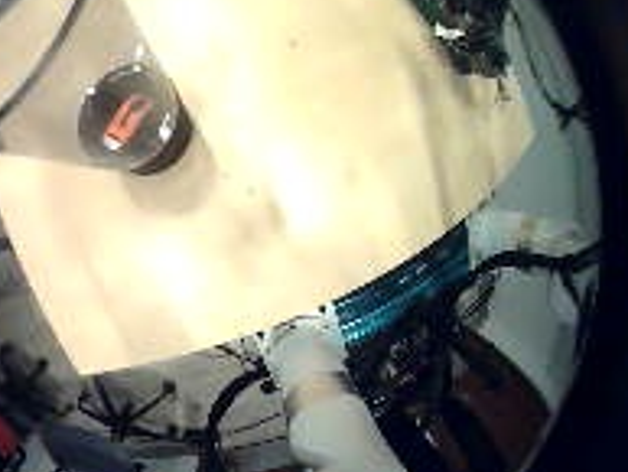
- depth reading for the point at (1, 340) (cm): 57.7
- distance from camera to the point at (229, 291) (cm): 32.1
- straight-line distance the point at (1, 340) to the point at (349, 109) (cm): 210.9
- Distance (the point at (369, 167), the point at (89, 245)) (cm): 41.5
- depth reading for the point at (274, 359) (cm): 37.2
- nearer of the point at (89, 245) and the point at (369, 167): point at (89, 245)
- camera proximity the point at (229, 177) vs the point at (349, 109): point at (229, 177)
